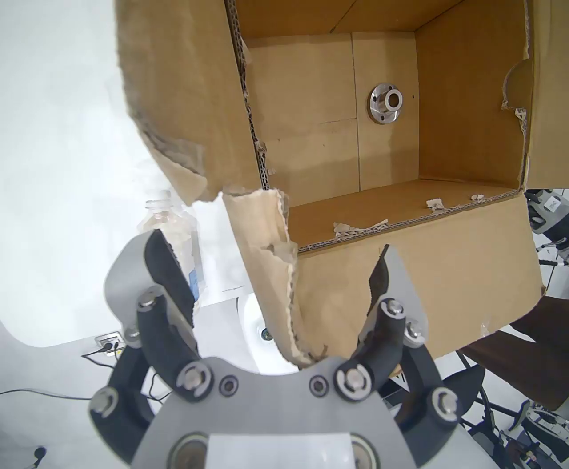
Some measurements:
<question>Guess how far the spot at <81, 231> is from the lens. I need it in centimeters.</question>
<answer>27.7 cm.</answer>
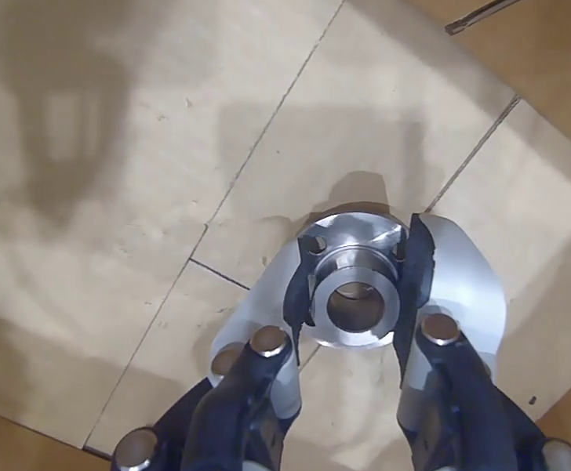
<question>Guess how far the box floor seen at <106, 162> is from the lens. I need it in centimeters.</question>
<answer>13.4 cm.</answer>
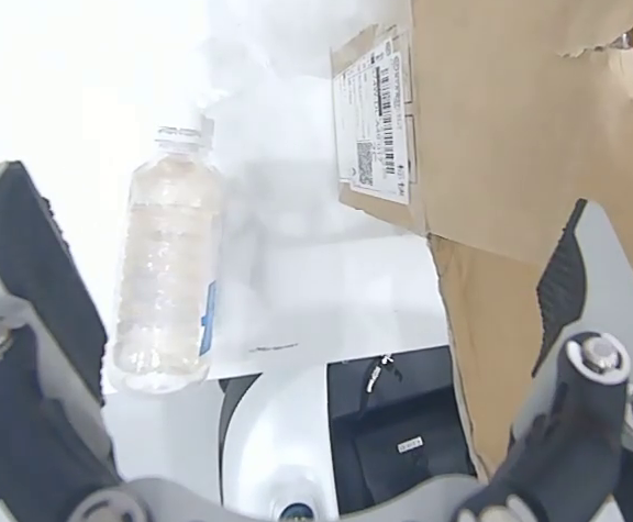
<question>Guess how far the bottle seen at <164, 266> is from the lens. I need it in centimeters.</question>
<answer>33.3 cm.</answer>
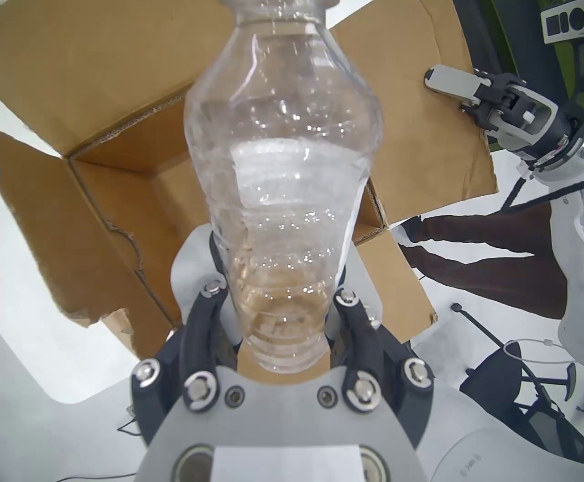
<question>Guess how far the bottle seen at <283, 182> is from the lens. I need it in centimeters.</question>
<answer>7.1 cm.</answer>
